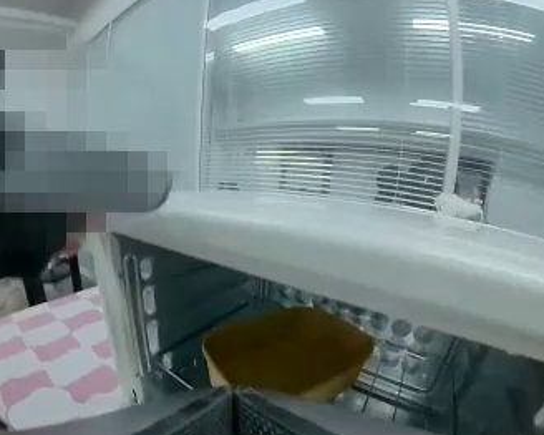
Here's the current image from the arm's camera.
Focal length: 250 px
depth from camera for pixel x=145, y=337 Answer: 219 mm
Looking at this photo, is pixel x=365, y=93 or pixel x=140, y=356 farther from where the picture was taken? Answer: pixel x=365, y=93
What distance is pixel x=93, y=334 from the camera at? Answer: 364 mm
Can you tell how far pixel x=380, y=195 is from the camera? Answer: 884 mm
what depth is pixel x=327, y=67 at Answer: 928 mm
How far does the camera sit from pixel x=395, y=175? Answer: 852 mm
